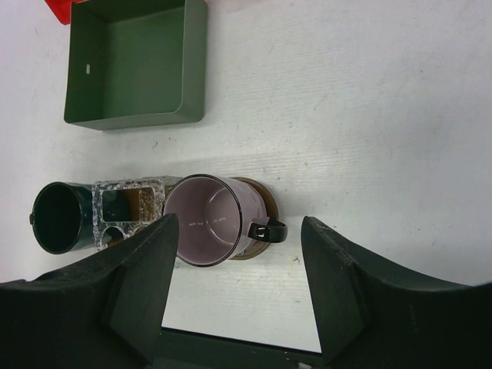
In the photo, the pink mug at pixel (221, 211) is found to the left of the gripper.
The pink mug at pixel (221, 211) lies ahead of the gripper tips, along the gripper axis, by 5.2 in.
